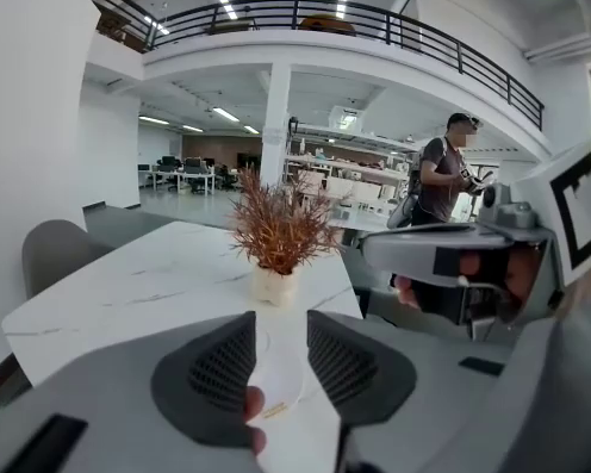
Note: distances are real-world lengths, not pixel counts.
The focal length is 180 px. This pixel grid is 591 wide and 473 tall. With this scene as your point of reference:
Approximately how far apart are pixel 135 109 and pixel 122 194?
2.066m

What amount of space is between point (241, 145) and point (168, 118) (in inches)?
98.03

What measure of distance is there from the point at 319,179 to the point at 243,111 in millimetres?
3732

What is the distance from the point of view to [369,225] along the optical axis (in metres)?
2.544

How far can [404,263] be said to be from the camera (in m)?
0.126

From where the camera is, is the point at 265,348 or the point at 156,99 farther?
the point at 156,99

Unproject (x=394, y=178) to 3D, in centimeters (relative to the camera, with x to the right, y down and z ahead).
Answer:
(136.4, -77.2, 222.8)

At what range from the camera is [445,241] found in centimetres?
10.9

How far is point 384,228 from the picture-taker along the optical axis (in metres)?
2.571

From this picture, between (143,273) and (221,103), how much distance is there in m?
4.993

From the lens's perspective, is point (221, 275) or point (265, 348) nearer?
point (265, 348)

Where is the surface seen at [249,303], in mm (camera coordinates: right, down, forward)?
(-94, 141, 360)

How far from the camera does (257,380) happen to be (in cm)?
21.8

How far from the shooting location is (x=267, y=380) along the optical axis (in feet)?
0.725

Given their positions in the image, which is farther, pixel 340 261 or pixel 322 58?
pixel 322 58

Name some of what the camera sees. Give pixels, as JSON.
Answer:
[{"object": "person", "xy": [446, 174]}]

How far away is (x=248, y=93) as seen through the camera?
3.032 m

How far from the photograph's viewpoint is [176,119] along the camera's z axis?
13.700ft
